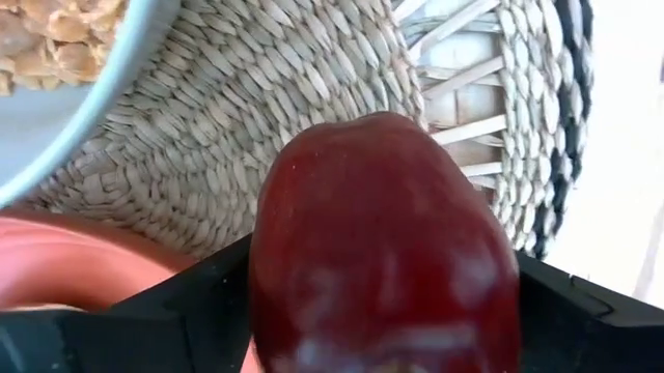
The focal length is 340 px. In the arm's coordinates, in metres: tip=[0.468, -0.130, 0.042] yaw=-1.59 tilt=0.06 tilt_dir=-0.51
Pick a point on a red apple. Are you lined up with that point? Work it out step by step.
Red apple: pixel (384, 249)
Where the gripper would land: (368, 245)
Gap right in the image ~ -0.002 m
Gap up in the image ~ 0.020 m
Image right, in the arm's axes = (cos(yaw), sin(yaw)) = (cos(-1.59), sin(-1.59)) = (-0.019, -1.000)
Image up, in the arm's axes = (-sin(yaw), cos(yaw)) = (1.000, -0.019)
Move = gap right * image right + gap up * image up = -0.002 * (-0.019, -1.000) + 0.020 * (1.000, -0.019) = (0.020, 0.002) m
New position = tip + move = (0.468, -0.130) + (0.020, 0.002) = (0.488, -0.128) m
Distance to move = sqrt(0.020**2 + 0.002**2) = 0.02010 m
Lined up (within 0.02 m)? 0.02010 >= 0.02, so no
